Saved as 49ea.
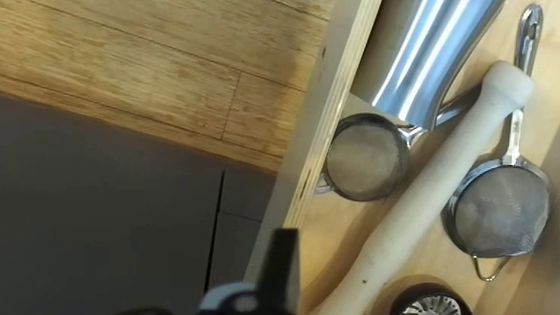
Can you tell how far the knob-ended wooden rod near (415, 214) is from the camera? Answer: Estimated at 44.9 centimetres.
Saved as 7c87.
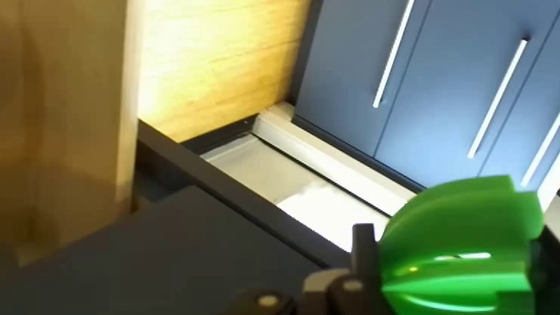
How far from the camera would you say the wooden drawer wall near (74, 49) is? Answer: Around 32.0 centimetres.
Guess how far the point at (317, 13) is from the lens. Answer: That's 160.7 centimetres.
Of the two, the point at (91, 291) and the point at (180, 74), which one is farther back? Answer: The point at (180, 74), it's more distant.
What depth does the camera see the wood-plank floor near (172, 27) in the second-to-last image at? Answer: About 110.7 centimetres.
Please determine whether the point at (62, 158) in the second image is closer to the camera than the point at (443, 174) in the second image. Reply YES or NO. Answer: YES
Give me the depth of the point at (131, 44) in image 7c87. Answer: 29.7 centimetres.
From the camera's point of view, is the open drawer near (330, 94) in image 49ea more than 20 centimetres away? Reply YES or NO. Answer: YES
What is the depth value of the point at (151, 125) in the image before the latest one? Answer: It's roughly 115.1 centimetres from the lens.
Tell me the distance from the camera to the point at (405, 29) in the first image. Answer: 40.3 centimetres or so.
